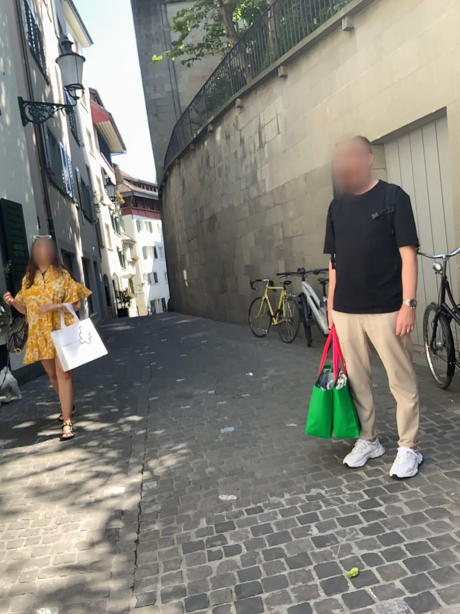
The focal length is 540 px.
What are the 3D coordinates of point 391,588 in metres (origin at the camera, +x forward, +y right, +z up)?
(2.01, 0.60, -1.05)

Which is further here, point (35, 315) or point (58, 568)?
point (35, 315)

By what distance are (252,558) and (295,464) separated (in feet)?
3.34

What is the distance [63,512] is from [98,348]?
6.70 ft

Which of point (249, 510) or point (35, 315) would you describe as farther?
point (35, 315)

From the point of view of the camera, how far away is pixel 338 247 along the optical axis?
10.0 ft

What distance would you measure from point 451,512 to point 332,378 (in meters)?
1.00

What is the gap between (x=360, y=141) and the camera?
3.02 meters

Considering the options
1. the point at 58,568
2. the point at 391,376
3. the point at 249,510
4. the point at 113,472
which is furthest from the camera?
the point at 113,472

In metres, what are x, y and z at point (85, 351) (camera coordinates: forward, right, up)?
(4.88, -1.29, -0.40)

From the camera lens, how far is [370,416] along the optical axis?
127 inches

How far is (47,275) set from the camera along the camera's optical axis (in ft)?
15.5

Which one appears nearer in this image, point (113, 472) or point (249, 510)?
point (249, 510)

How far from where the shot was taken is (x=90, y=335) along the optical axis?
498 centimetres

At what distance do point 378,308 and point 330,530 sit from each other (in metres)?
1.17

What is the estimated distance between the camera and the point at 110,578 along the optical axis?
2373mm

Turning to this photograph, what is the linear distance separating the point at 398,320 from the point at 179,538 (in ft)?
5.21

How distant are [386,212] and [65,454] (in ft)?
9.38

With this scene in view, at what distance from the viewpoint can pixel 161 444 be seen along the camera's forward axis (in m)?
4.13

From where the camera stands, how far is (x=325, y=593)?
2.04m

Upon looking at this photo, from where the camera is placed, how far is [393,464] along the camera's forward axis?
9.82 ft

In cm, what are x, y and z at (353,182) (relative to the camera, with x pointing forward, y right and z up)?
(298, 68, 69)

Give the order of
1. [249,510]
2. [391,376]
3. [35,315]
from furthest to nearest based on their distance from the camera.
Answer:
[35,315] → [391,376] → [249,510]
